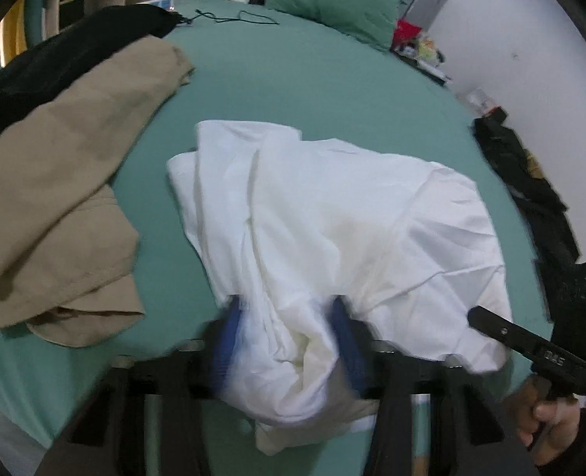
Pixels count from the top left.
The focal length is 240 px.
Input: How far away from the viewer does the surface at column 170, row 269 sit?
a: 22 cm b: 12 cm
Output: b: 12 cm
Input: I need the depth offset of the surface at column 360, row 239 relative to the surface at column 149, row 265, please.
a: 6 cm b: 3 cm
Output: b: 3 cm
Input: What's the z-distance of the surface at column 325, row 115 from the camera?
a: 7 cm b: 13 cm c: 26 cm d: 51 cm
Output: c: 26 cm
